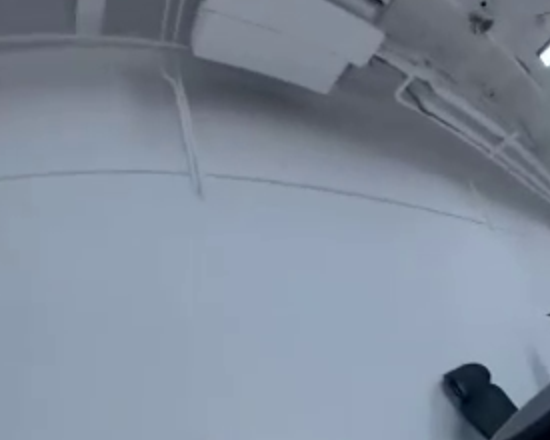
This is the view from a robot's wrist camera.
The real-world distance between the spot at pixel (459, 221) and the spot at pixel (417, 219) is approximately 0.53 metres.
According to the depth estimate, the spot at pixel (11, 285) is 0.71 metres from the camera.
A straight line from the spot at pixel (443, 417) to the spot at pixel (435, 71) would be 2.32 metres long.
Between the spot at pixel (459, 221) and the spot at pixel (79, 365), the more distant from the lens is the spot at pixel (459, 221).
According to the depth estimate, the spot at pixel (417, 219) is 1.73 metres from the camera.
